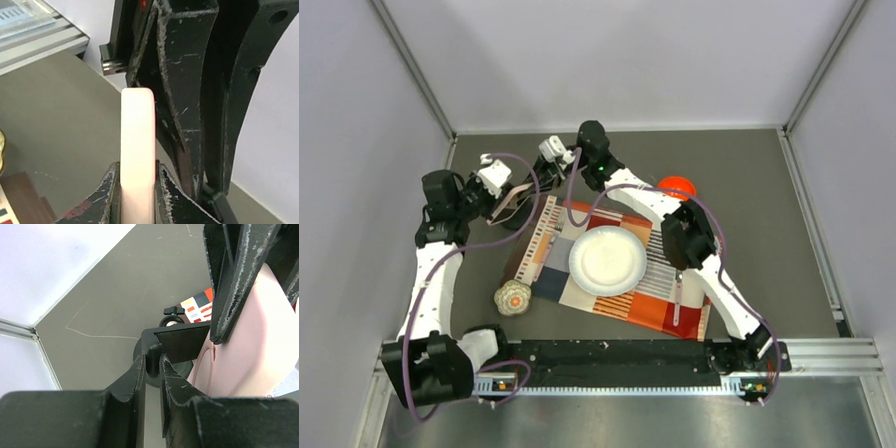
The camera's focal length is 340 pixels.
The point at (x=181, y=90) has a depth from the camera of 0.151 metres.
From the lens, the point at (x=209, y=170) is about 0.189 metres away.
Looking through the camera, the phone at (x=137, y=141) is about 0.115 metres away.
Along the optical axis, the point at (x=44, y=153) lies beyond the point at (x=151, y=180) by 0.318 metres.
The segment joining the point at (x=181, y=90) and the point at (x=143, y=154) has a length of 0.047 metres.
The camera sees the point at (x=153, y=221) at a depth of 0.111 metres.
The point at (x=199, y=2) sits 0.121 metres from the camera.
